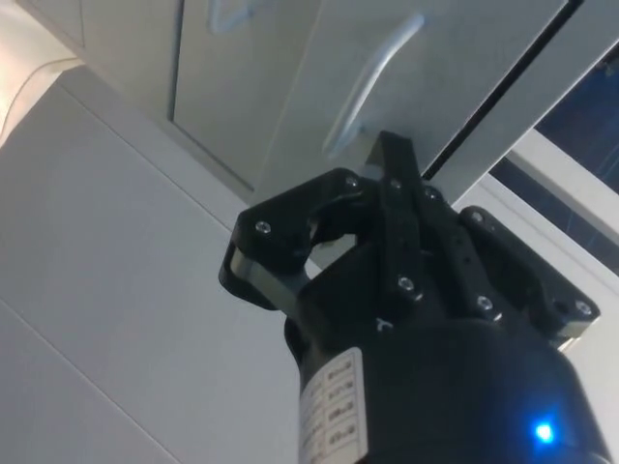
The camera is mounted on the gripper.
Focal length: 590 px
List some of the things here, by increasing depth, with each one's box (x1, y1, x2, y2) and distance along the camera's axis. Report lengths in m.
gray metal cabinet: [174, 0, 320, 188], 0.328 m
gray metal cabinet: [81, 0, 181, 118], 0.371 m
white window frame: [508, 130, 619, 246], 1.779 m

